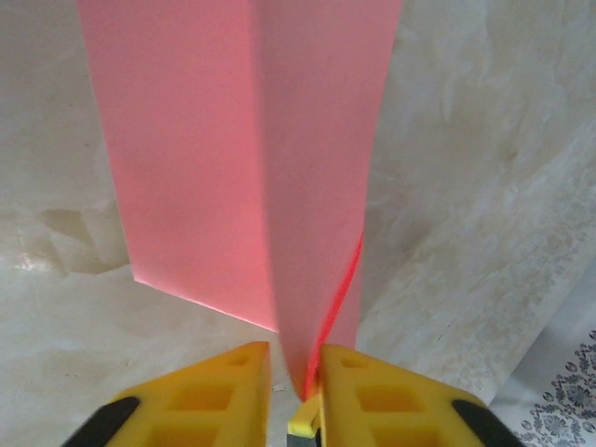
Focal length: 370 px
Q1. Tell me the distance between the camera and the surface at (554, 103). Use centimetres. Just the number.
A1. 22.1

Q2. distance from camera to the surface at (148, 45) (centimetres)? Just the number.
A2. 8.3

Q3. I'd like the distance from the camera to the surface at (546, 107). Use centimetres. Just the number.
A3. 21.7

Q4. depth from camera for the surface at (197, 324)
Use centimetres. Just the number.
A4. 14.3

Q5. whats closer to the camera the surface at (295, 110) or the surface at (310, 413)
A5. surface at (295, 110)

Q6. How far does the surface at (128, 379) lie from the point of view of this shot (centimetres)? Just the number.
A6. 13.7

